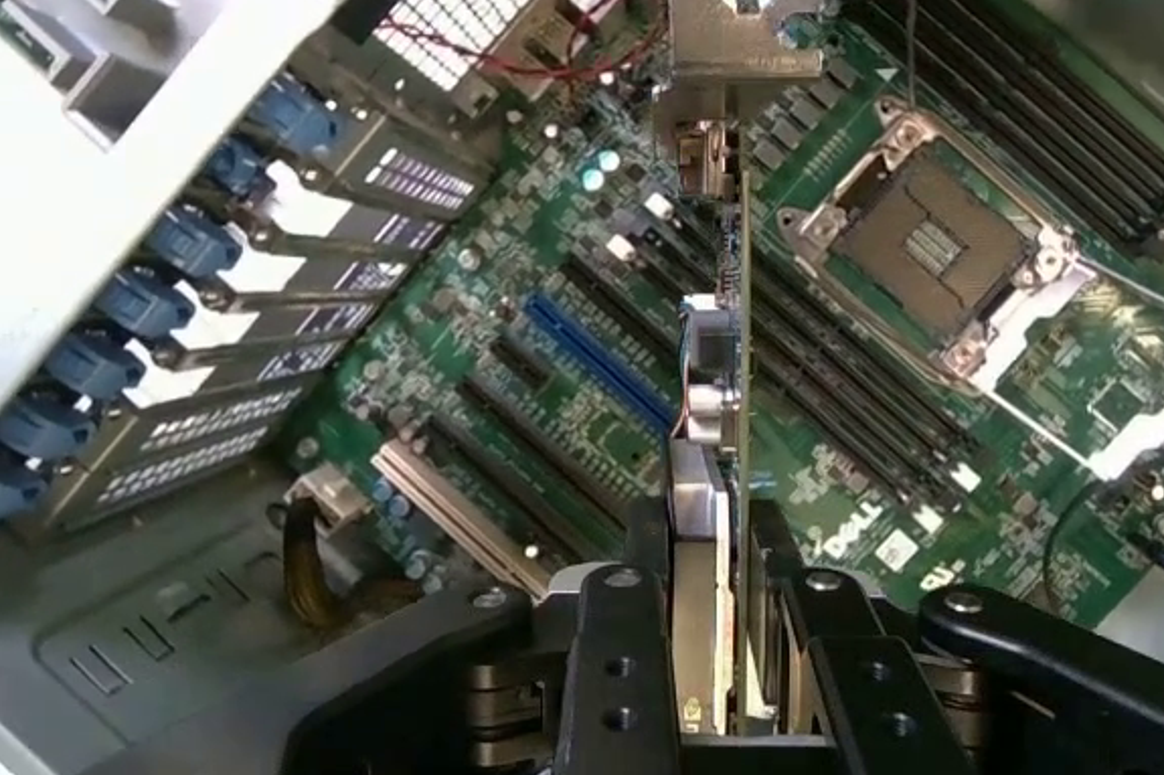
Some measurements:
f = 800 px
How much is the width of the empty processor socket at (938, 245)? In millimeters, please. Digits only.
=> 60
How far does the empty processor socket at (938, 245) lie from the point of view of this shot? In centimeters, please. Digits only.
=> 29.7
